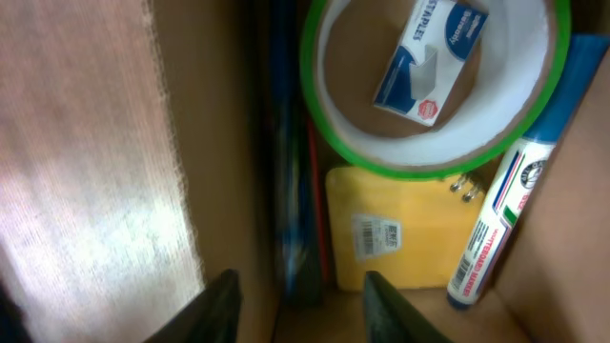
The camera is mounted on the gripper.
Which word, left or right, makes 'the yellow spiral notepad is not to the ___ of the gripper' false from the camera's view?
right

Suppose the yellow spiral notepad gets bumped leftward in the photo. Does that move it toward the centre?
yes

